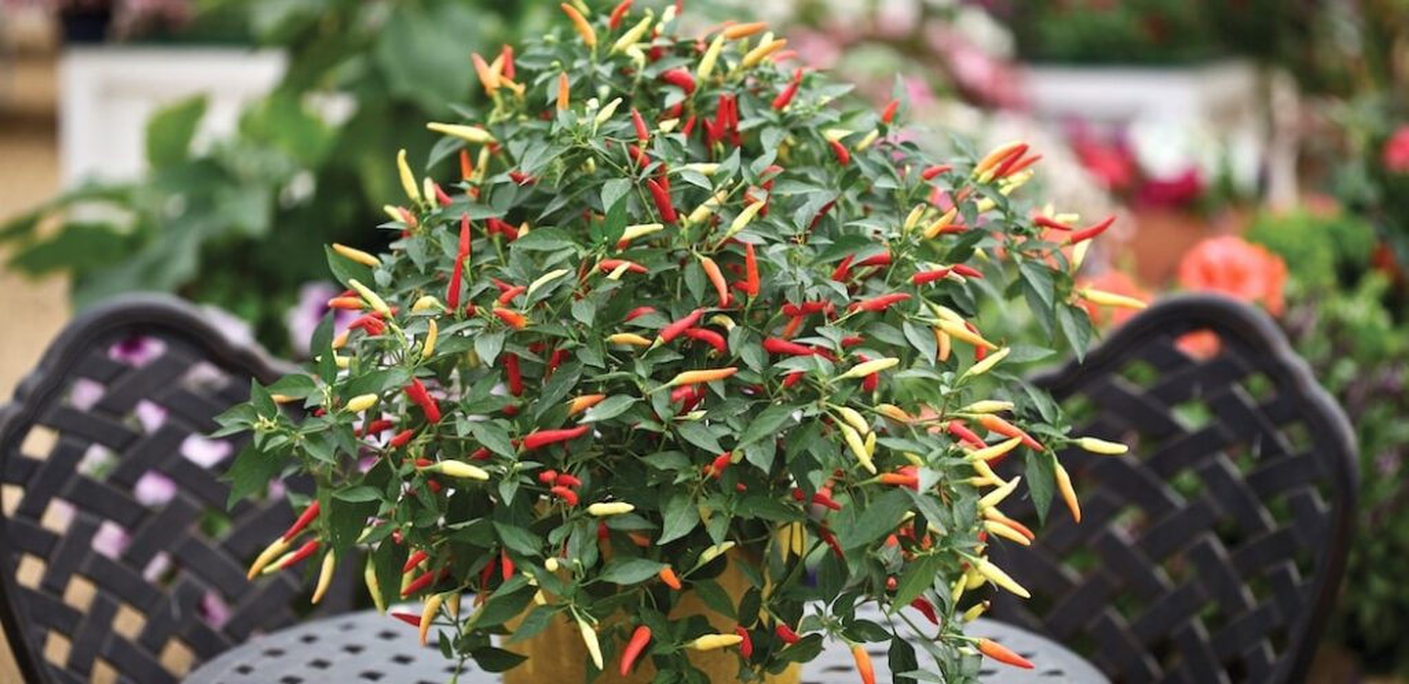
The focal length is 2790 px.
Along its longest axis, the orange flower at pixel [1236, 271] measures 0.4 ft.
Along its longest axis, the red chili pepper at pixel [458, 266] measures 0.2 ft.
Checking the orange flower at pixel [1236, 271] against the red chili pepper at pixel [458, 266], the one with less depth is the red chili pepper.
